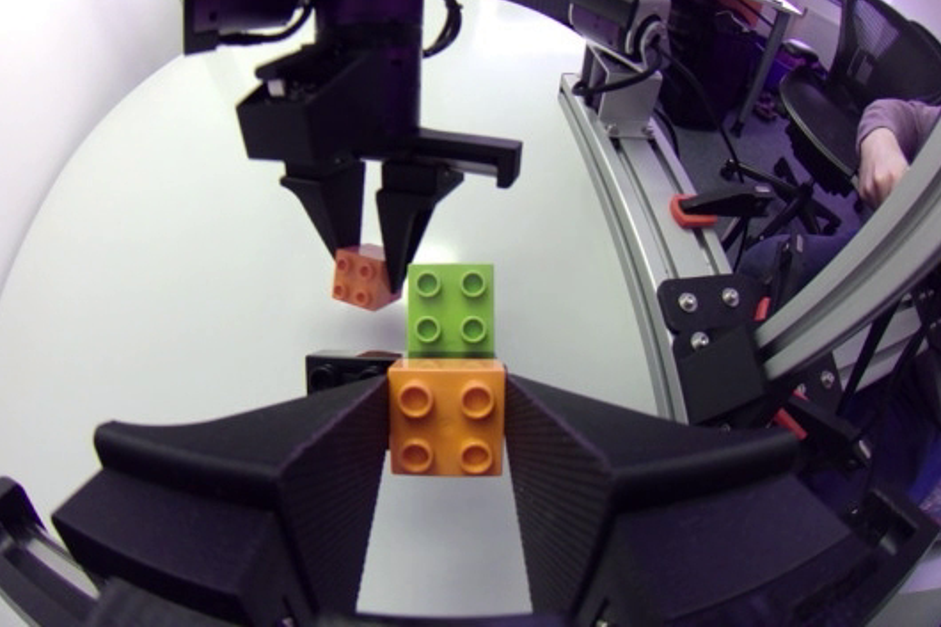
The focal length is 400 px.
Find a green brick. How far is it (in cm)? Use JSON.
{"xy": [448, 288], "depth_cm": 14.6}
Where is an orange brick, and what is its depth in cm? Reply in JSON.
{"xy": [361, 288], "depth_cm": 23.1}
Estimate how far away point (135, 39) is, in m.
0.664
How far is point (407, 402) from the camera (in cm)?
10.6
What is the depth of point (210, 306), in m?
0.309
